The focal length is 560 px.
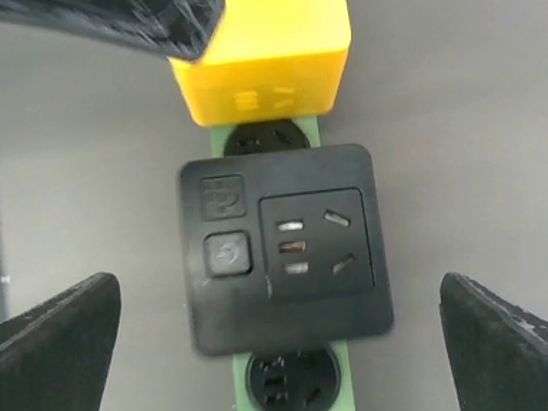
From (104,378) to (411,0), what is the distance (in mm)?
228

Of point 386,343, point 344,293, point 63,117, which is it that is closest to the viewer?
point 344,293

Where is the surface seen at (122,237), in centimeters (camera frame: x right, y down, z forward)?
(-6.9, 1.5, 25.5)

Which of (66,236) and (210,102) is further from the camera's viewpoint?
(66,236)

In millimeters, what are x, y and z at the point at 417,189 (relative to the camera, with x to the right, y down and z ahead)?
(67, -8, 258)

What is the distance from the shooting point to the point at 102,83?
0.269 metres

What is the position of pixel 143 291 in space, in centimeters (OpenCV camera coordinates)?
(-5.8, 3.9, 25.1)

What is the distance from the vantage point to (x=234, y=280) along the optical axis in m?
0.161

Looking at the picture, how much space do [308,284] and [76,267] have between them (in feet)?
0.444

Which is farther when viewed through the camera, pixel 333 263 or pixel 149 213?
pixel 149 213

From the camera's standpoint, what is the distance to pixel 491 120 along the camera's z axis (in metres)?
0.264

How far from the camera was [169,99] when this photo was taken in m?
0.268

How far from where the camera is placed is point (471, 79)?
26.8 centimetres

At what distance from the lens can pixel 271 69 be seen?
0.606ft

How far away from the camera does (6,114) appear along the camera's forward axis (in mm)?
267

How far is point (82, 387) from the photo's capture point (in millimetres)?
122

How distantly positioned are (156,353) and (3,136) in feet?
0.407

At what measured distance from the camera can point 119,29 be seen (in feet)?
0.297

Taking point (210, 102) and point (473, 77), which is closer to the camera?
point (210, 102)

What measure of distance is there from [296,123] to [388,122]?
0.181ft

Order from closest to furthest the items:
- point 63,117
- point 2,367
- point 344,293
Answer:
1. point 2,367
2. point 344,293
3. point 63,117

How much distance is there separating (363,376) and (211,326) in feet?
0.358

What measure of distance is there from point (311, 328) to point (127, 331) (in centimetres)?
11.8
